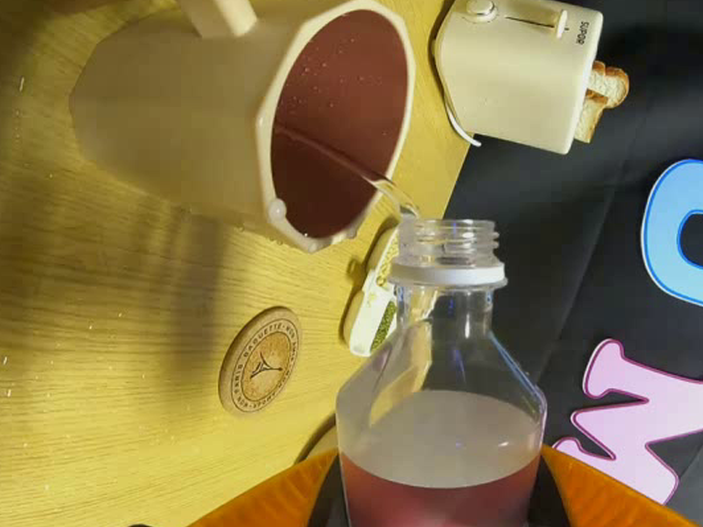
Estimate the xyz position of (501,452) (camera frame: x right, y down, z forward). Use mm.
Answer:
(34, 53, 92)

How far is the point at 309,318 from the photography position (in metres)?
0.34

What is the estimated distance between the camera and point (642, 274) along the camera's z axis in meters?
0.60

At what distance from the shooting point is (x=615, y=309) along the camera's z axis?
0.61m

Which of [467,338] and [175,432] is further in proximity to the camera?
[175,432]

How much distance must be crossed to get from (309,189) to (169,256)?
0.11 metres

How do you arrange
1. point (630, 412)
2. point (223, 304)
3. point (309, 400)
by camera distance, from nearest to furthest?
point (223, 304) → point (309, 400) → point (630, 412)

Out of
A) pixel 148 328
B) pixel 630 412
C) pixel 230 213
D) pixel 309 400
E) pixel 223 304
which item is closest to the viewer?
pixel 230 213

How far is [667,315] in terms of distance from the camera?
576mm

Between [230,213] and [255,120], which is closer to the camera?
[255,120]

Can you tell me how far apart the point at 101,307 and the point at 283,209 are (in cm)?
13.5

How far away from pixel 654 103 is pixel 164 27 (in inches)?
33.38

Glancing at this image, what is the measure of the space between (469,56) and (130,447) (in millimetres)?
447

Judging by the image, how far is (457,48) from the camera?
36.6cm

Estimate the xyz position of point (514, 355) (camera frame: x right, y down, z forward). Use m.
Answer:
(0.265, 0.177, 0.663)

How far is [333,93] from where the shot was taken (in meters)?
0.14

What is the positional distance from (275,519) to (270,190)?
0.09m

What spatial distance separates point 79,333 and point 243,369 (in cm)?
12.6

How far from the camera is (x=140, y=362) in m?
0.20

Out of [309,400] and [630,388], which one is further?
[630,388]

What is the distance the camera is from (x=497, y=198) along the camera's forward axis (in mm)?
705

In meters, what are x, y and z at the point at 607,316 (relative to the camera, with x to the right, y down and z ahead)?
(0.414, 0.100, 0.615)

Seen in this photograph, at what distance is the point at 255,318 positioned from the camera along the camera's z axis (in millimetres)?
279
